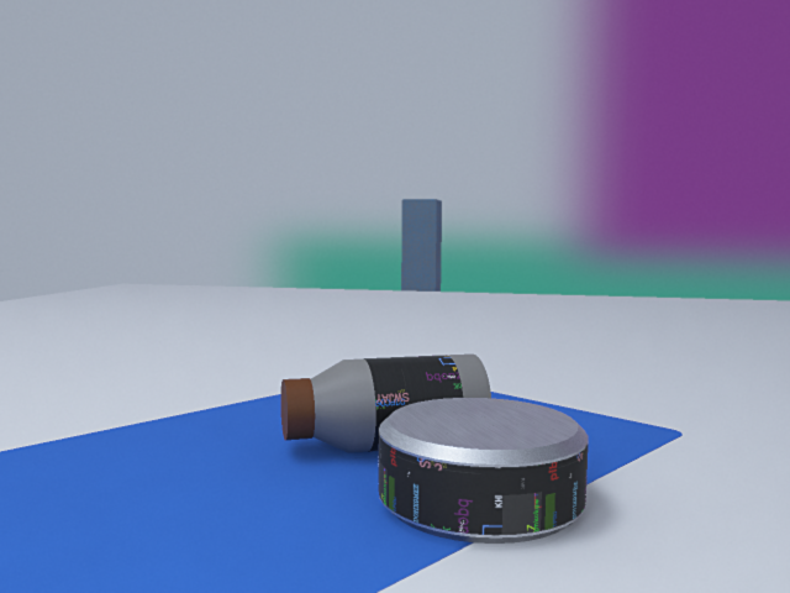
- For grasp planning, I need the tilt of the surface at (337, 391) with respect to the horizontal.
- 58°.
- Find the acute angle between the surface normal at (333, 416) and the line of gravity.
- 89°.
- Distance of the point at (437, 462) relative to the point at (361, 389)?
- 9 cm.
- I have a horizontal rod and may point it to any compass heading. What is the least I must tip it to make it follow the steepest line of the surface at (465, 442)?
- 1°.
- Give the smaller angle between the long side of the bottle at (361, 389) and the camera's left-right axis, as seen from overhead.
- 16°.
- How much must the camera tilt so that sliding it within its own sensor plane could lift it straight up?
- 6°.
